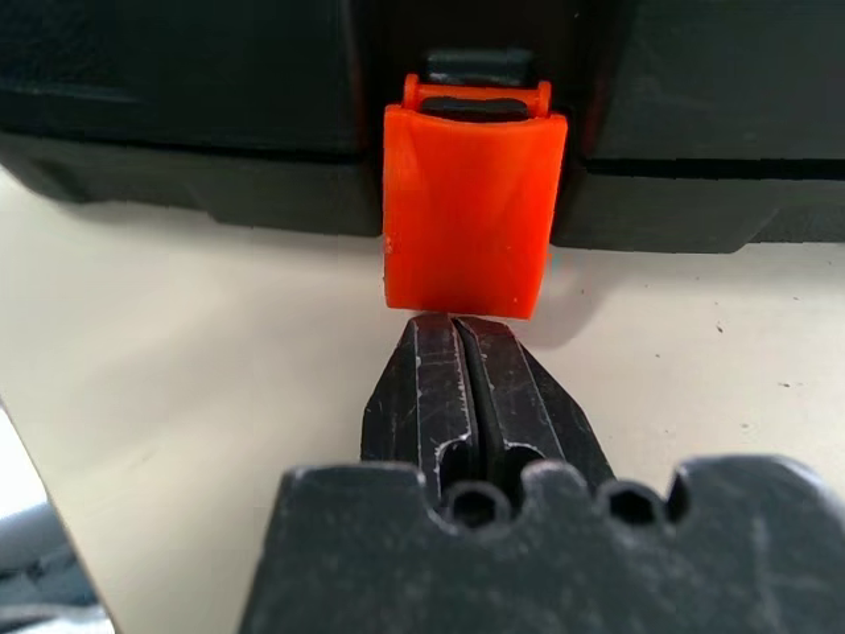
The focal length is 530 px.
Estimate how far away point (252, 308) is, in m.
0.122
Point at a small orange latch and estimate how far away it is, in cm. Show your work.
Pixel: (465, 211)
Endpoints: (464, 313), (478, 87)
Apparent span = √((478 − 464)² + (313 − 87)²) = 226 px
True span ≈ 3.6 cm
Distance = focal length × true span / apparent span = 530 × 3.6 / 226 = 8.4 cm
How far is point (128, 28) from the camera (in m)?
0.074
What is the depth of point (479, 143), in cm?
7.3
